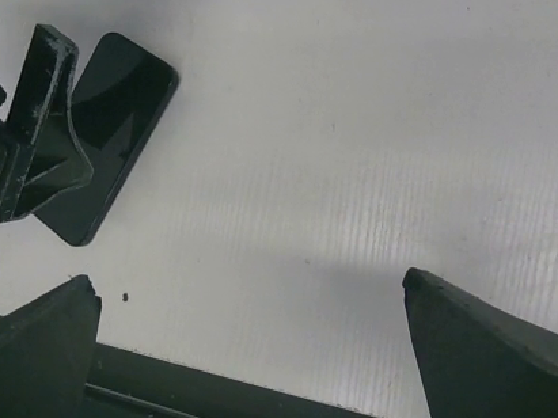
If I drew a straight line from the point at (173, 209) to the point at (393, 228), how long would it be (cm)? Somewhere around 14.5 cm.
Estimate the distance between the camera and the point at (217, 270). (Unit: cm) Its depth is about 34.4 cm.
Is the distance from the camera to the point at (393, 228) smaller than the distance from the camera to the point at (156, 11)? Yes
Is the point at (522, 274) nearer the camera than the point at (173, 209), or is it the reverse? It looks like the point at (522, 274) is nearer.
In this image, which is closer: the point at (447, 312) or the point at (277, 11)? Going with the point at (447, 312).
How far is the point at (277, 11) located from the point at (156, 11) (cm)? They're about 8.9 cm apart.
